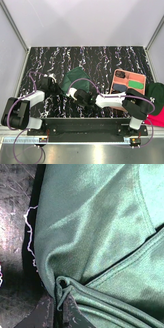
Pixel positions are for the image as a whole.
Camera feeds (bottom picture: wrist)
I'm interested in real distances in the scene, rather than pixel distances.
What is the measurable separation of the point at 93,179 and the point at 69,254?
2.06 inches

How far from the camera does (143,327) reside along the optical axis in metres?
0.204

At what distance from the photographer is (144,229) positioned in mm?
198

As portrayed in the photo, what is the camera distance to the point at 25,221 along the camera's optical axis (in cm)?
13.7

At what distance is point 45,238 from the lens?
143 mm

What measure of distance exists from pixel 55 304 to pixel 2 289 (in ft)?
0.114

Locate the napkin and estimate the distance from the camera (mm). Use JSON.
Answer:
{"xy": [108, 216], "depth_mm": 175}

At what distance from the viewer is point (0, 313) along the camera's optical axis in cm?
13.8

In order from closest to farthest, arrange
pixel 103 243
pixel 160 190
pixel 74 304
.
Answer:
pixel 74 304, pixel 103 243, pixel 160 190

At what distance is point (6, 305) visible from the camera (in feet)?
0.457

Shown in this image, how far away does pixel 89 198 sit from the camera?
0.156m

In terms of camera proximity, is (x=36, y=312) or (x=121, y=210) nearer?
(x=36, y=312)

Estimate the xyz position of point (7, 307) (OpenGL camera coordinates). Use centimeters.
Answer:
(-4.8, -4.0, -14.0)

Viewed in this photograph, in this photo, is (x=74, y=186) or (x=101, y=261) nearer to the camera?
(x=74, y=186)

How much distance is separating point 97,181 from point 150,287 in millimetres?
113

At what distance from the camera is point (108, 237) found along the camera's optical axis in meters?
0.178

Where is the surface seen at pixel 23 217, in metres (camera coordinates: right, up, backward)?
(-0.036, 0.017, -0.136)

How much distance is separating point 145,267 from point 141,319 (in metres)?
0.048
